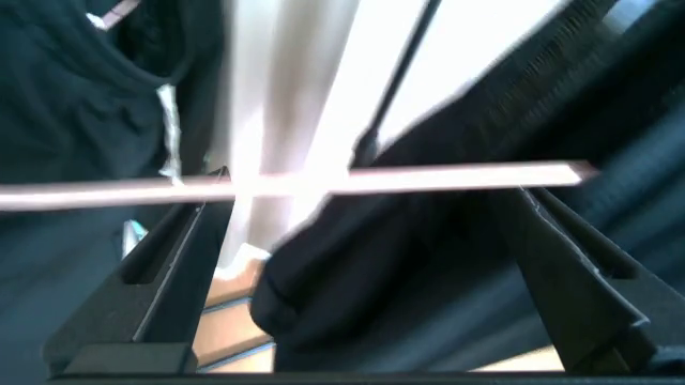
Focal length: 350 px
Which of point column 47, row 312 and point column 25, row 68 is at the greater distance from the camera?
Answer:
Point column 47, row 312 is further.
Give me the depth of point column 139, row 155. In cm, please. Round it.
Answer:
Point column 139, row 155 sits about 33 centimeters away.
Can you tell how far point column 32, row 87 is from the camera in cm? Round it.
Answer:
22 centimeters, roughly.
Is it the case that point column 76, row 57 lies farther from the camera than point column 311, row 70? Return a boolean.
Answer:
false
